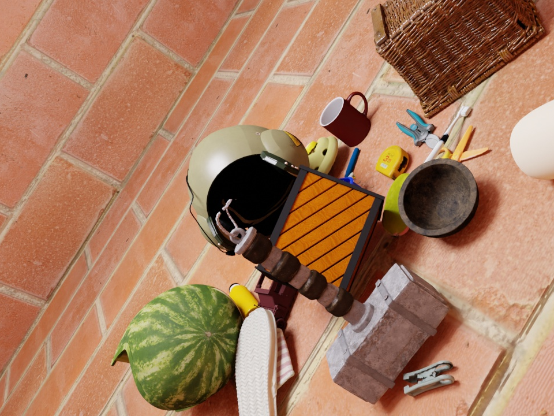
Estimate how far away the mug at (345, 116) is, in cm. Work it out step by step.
Endpoints: (353, 91), (353, 147)
Actual size ≈ 11.7 cm
Size in the image = 147 − 91 = 56 px
Focal length ≈ 530 px
Distance = focal length × actual size / size in the image = 530 × 11.7 / 56 = 110.7 cm
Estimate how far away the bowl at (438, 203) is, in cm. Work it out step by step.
Endpoints: (398, 198), (478, 198)
Actual size ≈ 12.1 cm
Size in the image = 478 − 398 = 80 px
Distance = focal length × actual size / size in the image = 530 × 12.1 / 80 = 80.2 cm
